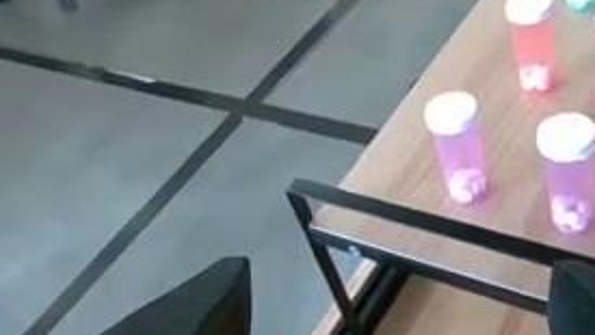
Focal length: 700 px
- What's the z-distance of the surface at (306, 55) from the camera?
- about 2505 millimeters
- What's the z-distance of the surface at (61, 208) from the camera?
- about 2306 millimeters
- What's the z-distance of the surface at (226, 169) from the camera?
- about 2164 millimeters
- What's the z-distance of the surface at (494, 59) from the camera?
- about 472 millimeters
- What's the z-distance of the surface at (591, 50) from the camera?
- about 443 millimeters
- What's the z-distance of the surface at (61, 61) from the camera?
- about 3111 millimeters
